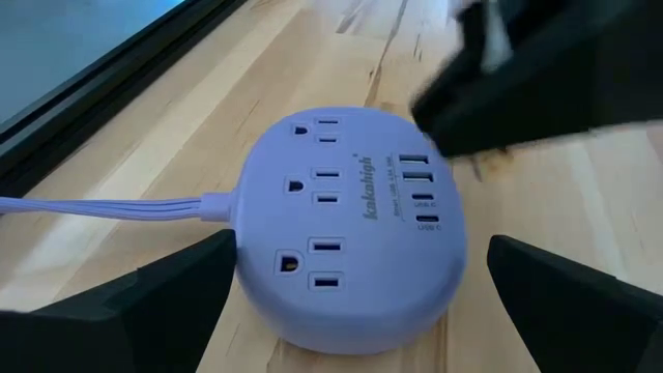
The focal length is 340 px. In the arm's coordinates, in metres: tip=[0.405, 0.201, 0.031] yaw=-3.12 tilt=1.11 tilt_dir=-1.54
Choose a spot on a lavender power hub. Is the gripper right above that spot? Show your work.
Lavender power hub: at (342, 223)
Where the gripper would land: (365, 248)
Offset right in the picture ≈ -0.008 m
Offset up in the picture ≈ 0.009 m
Picture right, in the arm's axes = (cos(yaw), sin(yaw)) = (cos(-3.12), sin(-3.12)) = (-1.000, -0.022)
Picture up, in the arm's axes = (-sin(yaw), cos(yaw)) = (0.022, -1.000)
Move = offset right · picture right + offset up · picture up = -0.008 · (-1.000, -0.022) + 0.009 · (0.022, -1.000) = (0.008, -0.009) m
New position = tip + move = (0.405, 0.201) + (0.008, -0.009) = (0.413, 0.192) m
Length of the move = √(0.008² + (-0.009)²) = 0.012 m
Lined up (within 0.02 m)? 0.012 < 0.02, so yes
